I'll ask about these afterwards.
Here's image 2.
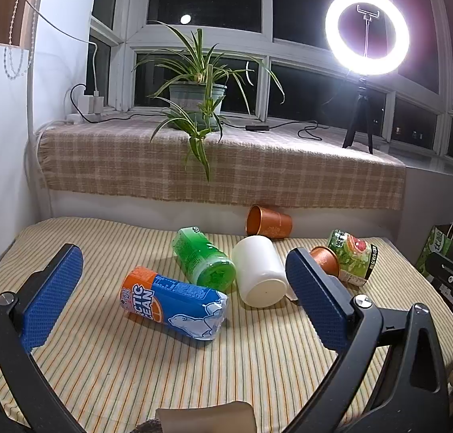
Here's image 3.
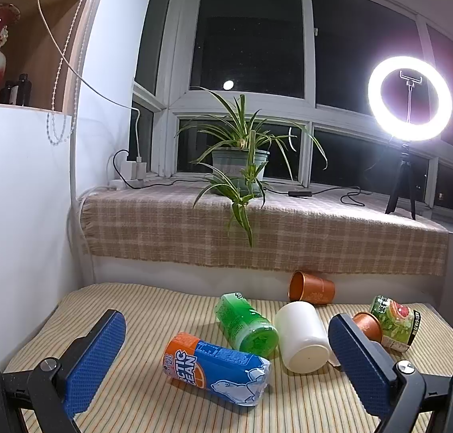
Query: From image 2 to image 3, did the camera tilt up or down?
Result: up
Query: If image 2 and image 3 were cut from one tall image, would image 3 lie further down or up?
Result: up
